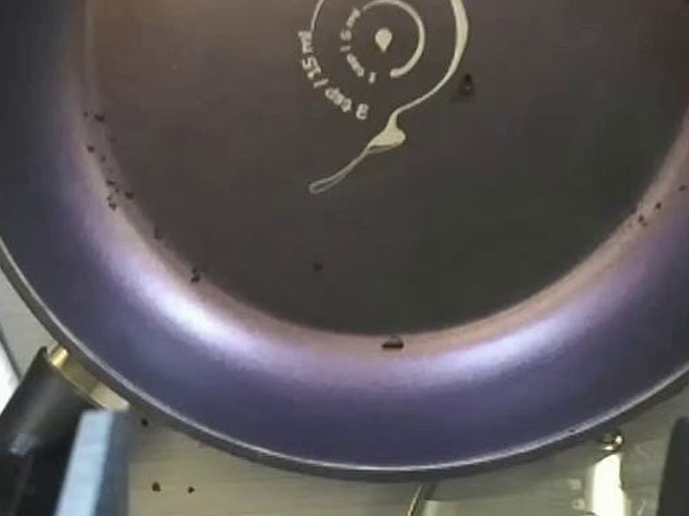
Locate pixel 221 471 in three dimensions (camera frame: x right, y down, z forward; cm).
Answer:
(-5.3, 9.3, 41.8)

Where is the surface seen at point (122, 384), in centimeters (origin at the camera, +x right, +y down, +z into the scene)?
(-8.2, 4.7, 35.6)

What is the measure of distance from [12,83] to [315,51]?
0.119 metres

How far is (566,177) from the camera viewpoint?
0.387 m

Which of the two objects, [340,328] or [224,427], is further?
[340,328]

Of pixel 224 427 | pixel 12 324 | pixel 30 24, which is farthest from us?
pixel 12 324

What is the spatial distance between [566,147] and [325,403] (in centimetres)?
13.1

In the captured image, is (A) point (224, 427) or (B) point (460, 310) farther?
(B) point (460, 310)

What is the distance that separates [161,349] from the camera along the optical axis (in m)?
0.378

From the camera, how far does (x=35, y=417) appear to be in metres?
0.369

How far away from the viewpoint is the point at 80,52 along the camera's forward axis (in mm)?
396

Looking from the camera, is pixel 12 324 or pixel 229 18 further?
pixel 12 324

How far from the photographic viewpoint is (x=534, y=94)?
0.385m

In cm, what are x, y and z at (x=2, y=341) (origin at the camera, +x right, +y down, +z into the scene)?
(-15.4, 3.7, 42.6)

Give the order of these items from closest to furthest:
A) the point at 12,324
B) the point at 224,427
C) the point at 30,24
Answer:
the point at 224,427
the point at 30,24
the point at 12,324

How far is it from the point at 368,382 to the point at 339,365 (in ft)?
0.045

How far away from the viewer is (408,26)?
386 mm

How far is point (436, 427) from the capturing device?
0.369 meters

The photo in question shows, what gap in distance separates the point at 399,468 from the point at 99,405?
0.391 ft

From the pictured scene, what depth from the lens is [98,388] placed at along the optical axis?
1.225ft

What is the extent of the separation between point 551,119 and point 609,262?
5.8cm

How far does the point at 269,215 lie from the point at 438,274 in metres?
0.071

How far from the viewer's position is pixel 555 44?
382mm
